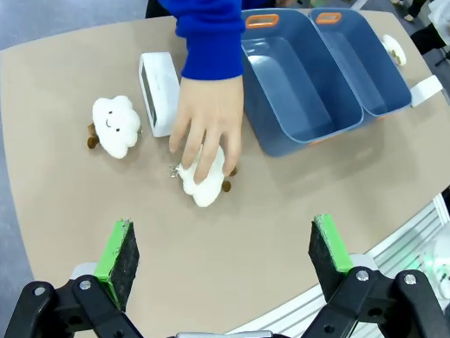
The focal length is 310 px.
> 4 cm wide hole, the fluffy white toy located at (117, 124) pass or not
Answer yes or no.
no
